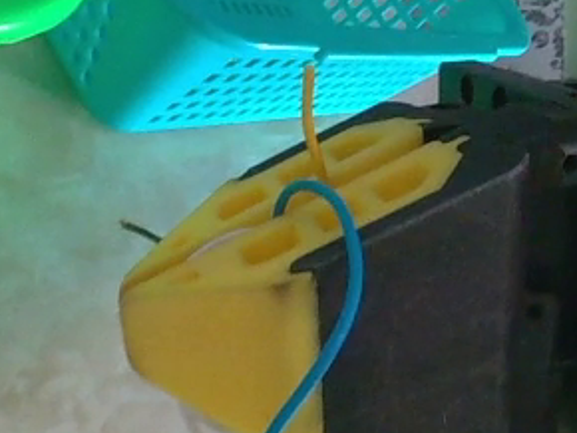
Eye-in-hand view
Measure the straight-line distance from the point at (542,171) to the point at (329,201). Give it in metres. roughly 0.033 m
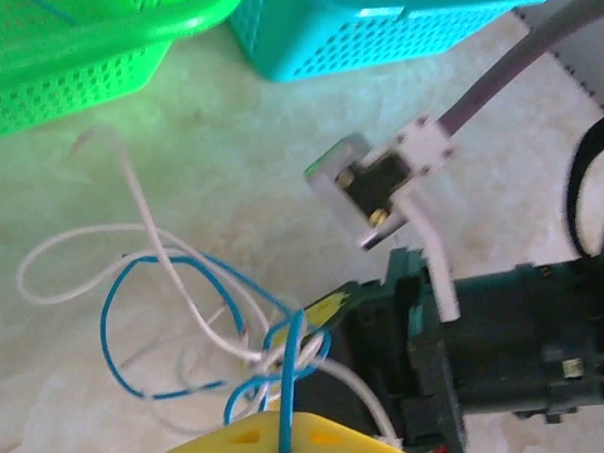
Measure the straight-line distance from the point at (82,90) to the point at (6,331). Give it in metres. roughly 0.123 m
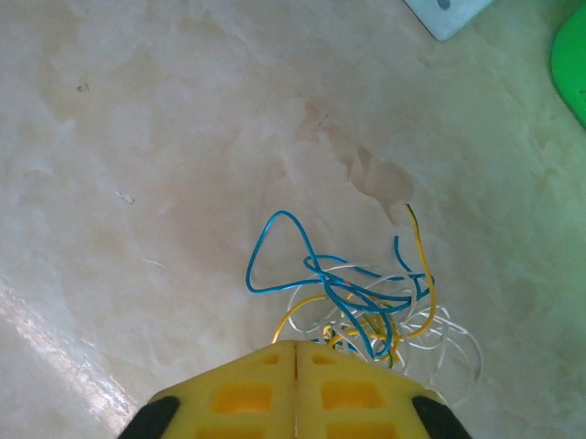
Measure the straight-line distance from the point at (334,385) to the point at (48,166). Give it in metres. roughly 0.161 m
